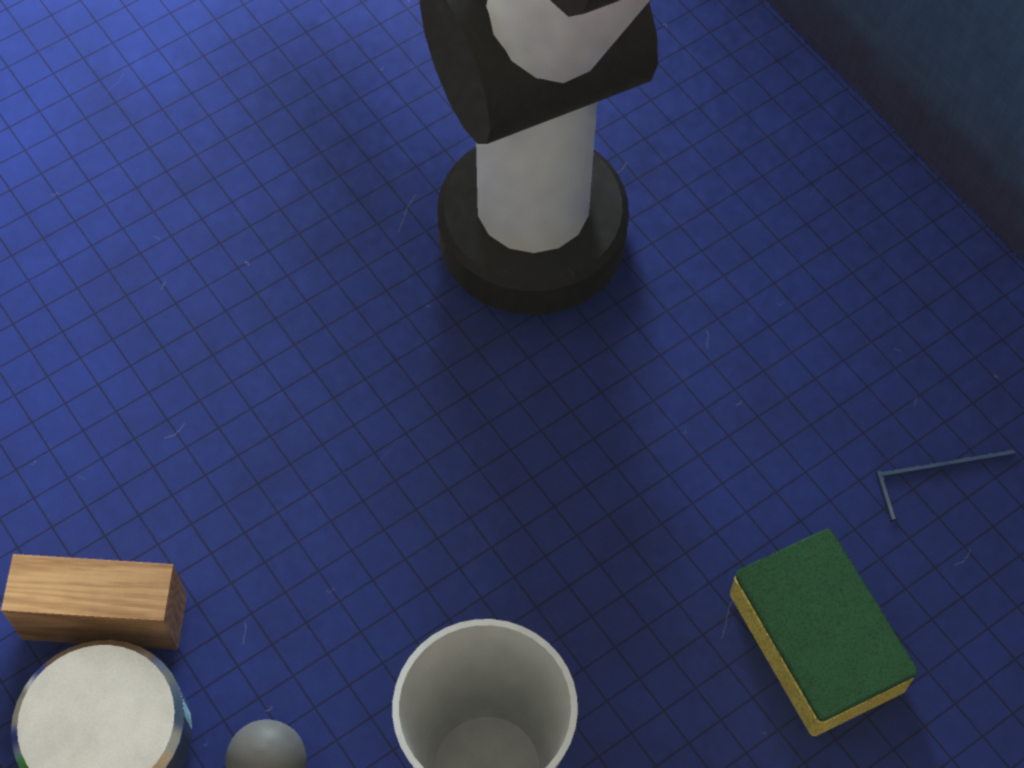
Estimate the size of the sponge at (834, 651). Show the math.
Physical span ≈ 9.1 cm
Edges: (777, 551), (868, 709)
Span in pixels = √((868 − 777)² + (709 − 551)²) = 182 px
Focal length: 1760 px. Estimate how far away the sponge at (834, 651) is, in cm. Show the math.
Depth = focal length × physical span ÷ span in pixels = 1760 × 9.1 ÷ 182 = 88.0 cm
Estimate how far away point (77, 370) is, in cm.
99.6
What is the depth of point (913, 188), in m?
1.056
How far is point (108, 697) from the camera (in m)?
0.871
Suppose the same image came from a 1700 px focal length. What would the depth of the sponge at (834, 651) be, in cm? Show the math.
Depth = focal length × physical span ÷ span in pixels = 1700 × 9.1 ÷ 182 = 85.0 cm
